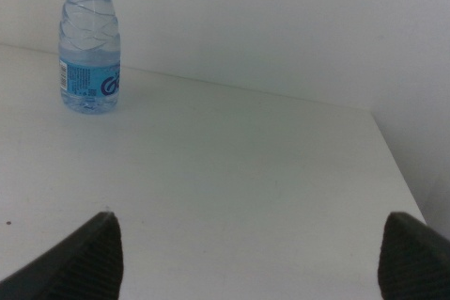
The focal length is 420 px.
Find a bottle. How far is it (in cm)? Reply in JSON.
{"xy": [90, 38], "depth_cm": 46.1}
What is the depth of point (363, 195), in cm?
46.4
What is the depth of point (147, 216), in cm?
36.9
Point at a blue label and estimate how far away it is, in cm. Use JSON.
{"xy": [85, 80], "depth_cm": 48.2}
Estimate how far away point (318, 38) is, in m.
0.616
